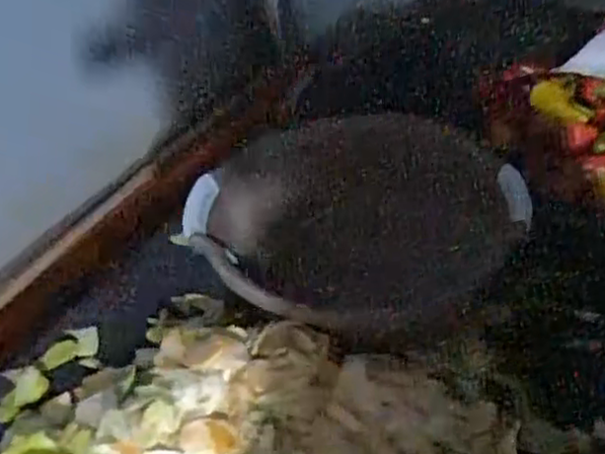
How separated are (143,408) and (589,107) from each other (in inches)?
30.34

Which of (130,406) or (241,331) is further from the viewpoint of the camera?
(241,331)

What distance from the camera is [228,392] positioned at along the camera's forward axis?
674 millimetres

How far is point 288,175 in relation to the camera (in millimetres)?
822

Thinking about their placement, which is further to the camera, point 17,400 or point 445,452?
point 17,400

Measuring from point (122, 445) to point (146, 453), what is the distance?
2.1 cm

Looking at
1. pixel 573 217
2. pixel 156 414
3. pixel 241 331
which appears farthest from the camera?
pixel 573 217

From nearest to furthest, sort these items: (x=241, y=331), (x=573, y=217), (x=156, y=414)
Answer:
1. (x=156, y=414)
2. (x=241, y=331)
3. (x=573, y=217)

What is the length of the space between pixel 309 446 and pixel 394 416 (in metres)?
0.089

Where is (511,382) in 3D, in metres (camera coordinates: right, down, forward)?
(0.227, 0.169, 0.760)

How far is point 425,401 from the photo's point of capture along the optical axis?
0.712 m

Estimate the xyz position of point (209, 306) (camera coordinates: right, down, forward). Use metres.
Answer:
(-0.109, 0.095, 0.880)

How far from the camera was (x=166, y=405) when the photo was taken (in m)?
0.675

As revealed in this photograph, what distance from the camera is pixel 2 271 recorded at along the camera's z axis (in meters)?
1.388

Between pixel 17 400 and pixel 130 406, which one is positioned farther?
pixel 17 400

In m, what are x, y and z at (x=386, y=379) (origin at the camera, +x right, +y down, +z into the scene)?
(0.085, 0.154, 0.720)

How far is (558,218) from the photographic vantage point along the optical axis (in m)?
0.924

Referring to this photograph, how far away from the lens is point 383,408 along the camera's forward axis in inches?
27.46

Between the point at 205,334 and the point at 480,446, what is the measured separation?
294 millimetres

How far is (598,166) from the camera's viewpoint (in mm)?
957

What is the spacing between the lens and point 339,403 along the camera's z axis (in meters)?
0.693

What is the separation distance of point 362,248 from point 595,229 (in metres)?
0.326

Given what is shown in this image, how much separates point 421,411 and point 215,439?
0.657ft
